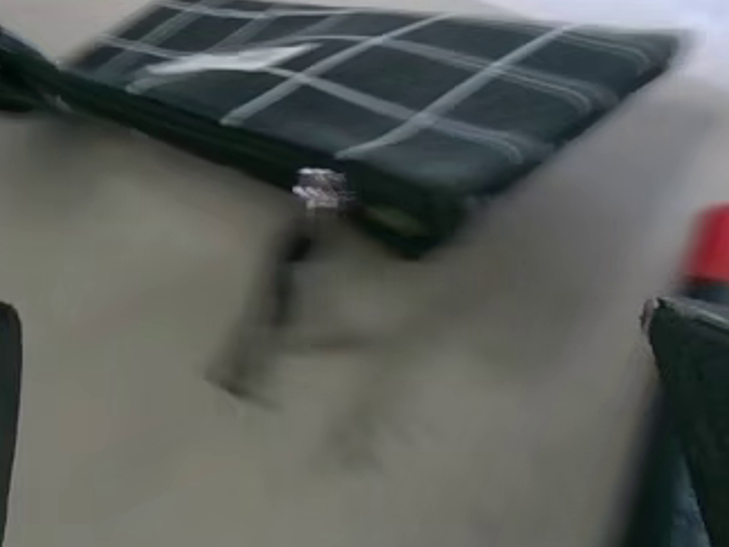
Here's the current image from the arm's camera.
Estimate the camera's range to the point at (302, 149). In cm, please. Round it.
Somewhere near 22 cm.

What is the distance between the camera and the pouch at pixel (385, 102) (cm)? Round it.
Roughly 23 cm from the viewpoint.

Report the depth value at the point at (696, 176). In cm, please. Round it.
It's roughly 25 cm from the lens.

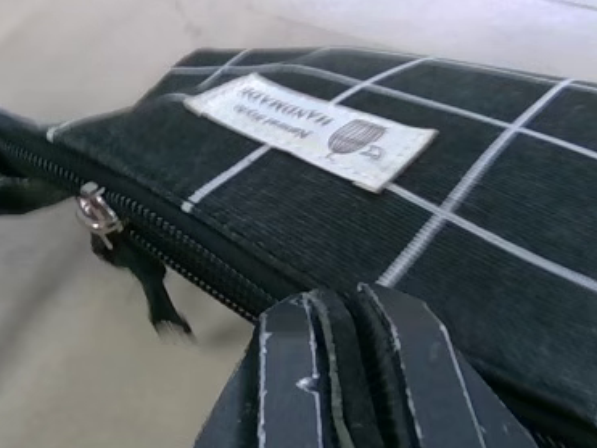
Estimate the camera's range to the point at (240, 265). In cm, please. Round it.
Somewhere near 12 cm.

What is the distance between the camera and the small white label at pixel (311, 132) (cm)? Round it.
Roughly 14 cm from the viewpoint.

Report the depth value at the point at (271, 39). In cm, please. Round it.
It's roughly 25 cm from the lens.

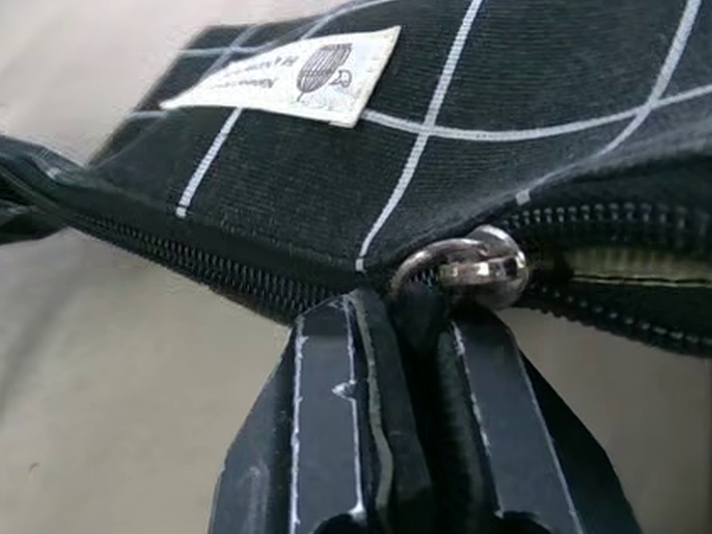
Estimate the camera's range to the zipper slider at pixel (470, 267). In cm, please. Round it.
Somewhere near 8 cm.

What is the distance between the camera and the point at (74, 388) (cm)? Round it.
Roughly 17 cm from the viewpoint.

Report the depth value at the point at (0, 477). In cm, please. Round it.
It's roughly 17 cm from the lens.

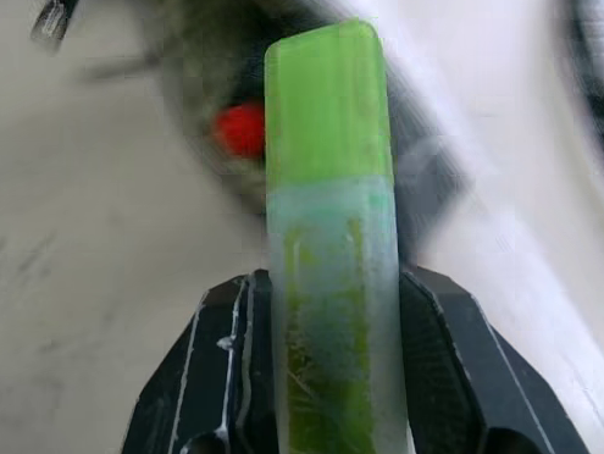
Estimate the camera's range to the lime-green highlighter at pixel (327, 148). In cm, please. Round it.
Somewhere near 9 cm.

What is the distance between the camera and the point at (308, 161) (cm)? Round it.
Roughly 9 cm from the viewpoint.

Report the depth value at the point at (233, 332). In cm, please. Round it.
It's roughly 7 cm from the lens.

